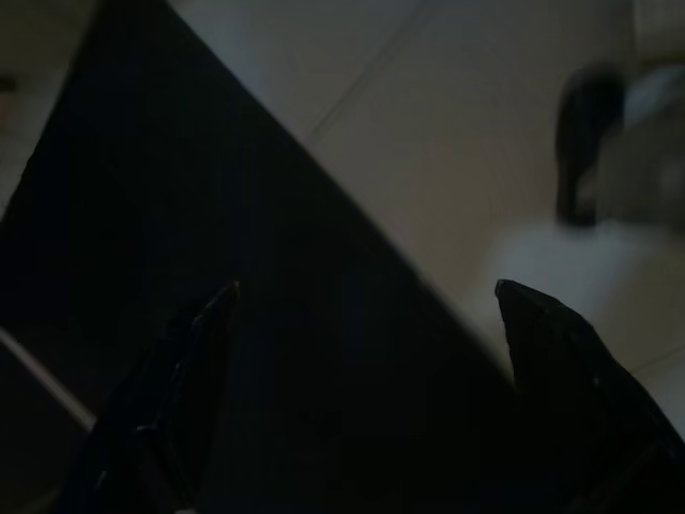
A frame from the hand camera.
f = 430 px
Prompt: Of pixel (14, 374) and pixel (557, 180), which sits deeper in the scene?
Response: Pixel (14, 374)

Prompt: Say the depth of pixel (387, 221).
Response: 62.6 cm

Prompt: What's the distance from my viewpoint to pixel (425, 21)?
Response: 53.6 cm

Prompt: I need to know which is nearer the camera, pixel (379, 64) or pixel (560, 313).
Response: Pixel (560, 313)

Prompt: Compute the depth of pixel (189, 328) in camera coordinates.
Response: 8.5 cm

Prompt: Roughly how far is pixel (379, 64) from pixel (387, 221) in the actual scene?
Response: 21.3 cm

